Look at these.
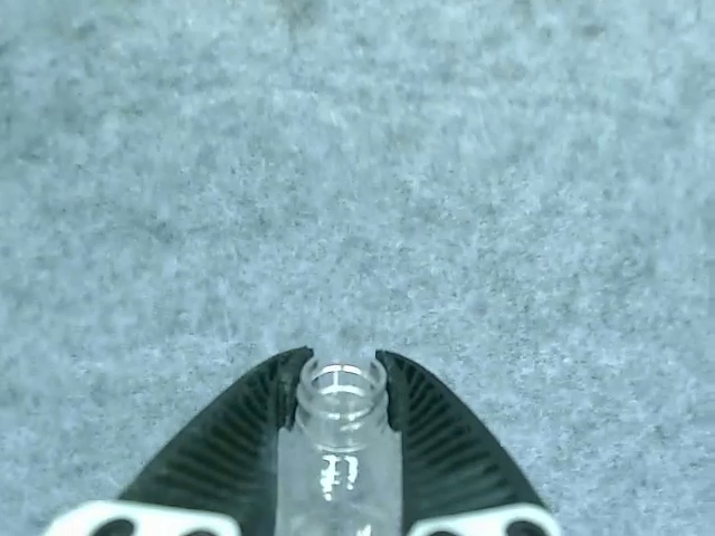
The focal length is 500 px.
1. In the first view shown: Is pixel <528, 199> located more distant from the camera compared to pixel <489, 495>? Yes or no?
yes
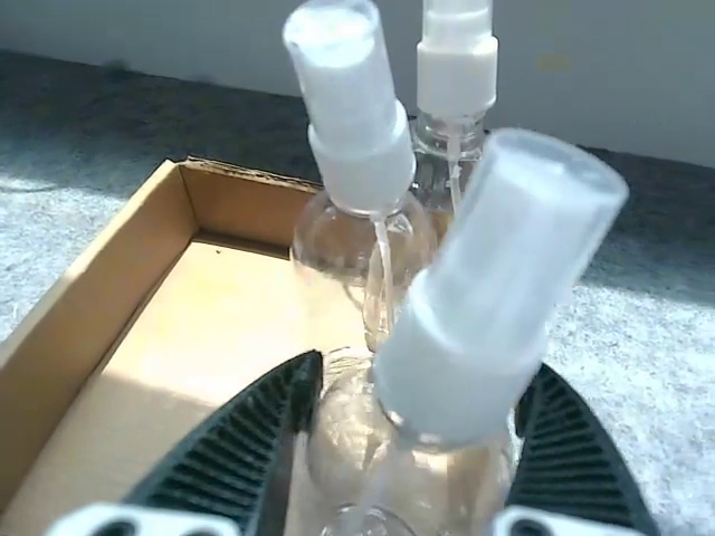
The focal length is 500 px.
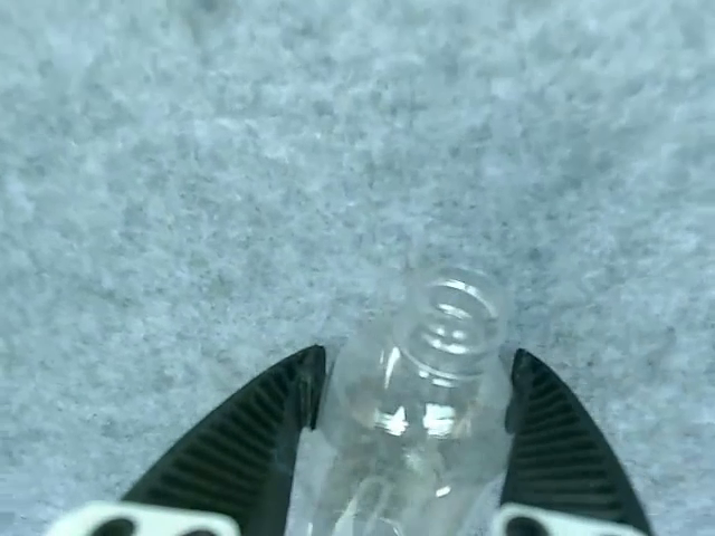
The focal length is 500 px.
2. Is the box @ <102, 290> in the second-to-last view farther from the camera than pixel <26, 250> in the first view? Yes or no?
yes
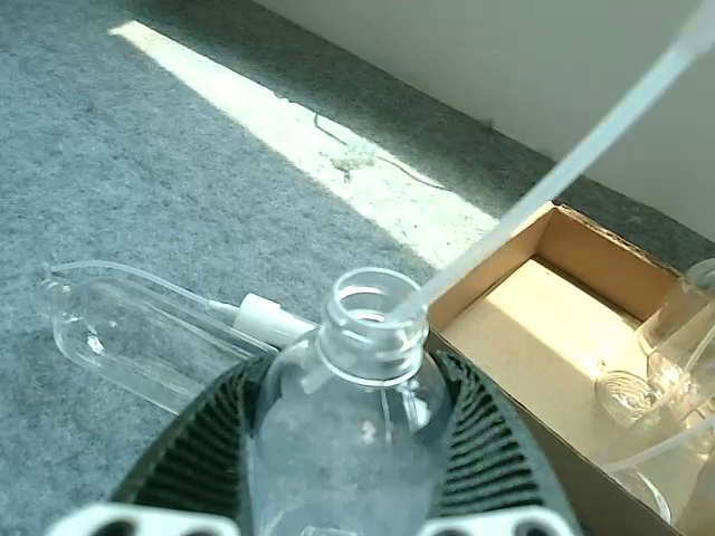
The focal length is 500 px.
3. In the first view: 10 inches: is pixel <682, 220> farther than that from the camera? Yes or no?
no
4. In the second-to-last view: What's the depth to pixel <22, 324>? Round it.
about 5 inches
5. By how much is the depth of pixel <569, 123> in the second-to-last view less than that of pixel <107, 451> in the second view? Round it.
3 inches
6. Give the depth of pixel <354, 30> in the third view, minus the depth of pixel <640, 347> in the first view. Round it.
-3 inches
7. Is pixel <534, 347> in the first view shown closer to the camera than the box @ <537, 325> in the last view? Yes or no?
yes
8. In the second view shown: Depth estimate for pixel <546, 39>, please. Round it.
about 11 inches
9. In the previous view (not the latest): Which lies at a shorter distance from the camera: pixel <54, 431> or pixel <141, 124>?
pixel <141, 124>
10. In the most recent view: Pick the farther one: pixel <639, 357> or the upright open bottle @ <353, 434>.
pixel <639, 357>
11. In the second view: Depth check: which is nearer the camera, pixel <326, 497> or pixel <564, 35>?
pixel <326, 497>
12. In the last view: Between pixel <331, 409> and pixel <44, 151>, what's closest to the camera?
pixel <331, 409>
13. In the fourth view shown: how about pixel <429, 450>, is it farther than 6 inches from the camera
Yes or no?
no
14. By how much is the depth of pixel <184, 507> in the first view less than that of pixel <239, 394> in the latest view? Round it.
1 inch
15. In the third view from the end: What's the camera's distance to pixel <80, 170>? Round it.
about 11 inches
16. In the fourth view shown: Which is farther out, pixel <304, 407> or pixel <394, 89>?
pixel <394, 89>
